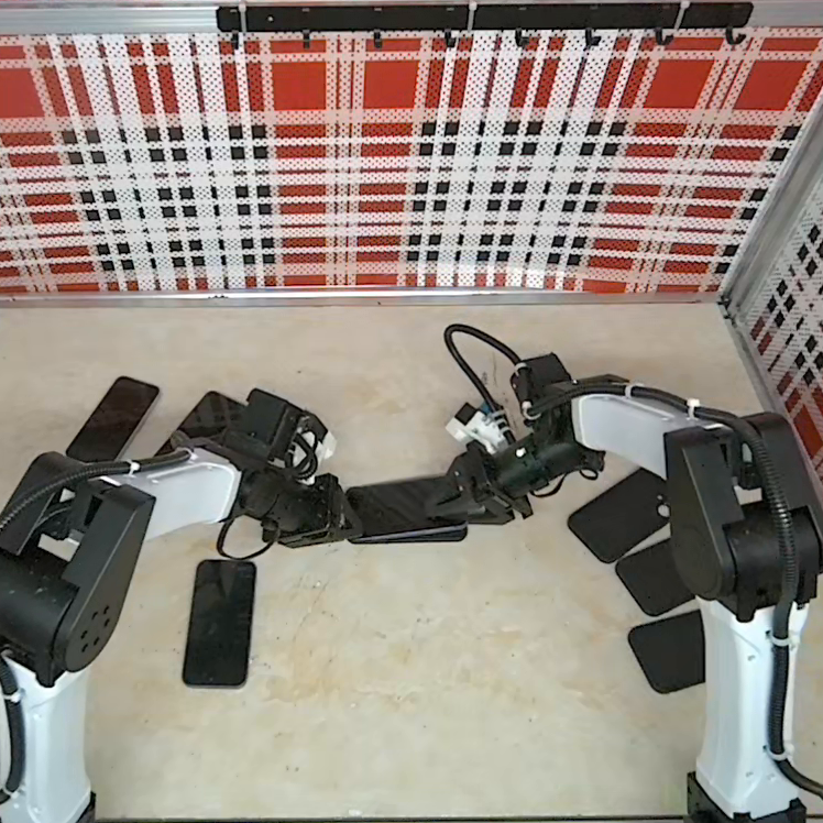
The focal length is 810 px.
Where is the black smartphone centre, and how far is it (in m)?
(217, 654), 0.883 m
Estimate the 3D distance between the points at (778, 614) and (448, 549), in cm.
40.9
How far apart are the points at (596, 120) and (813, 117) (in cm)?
27.1
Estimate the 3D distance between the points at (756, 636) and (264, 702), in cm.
48.9
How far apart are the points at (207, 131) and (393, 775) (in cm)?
79.9
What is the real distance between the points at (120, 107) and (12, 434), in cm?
45.2
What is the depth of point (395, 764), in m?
0.818
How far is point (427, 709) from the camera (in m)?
0.849
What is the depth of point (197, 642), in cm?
88.7
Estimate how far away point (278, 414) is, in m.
0.821
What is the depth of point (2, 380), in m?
1.153
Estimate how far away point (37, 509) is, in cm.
55.1
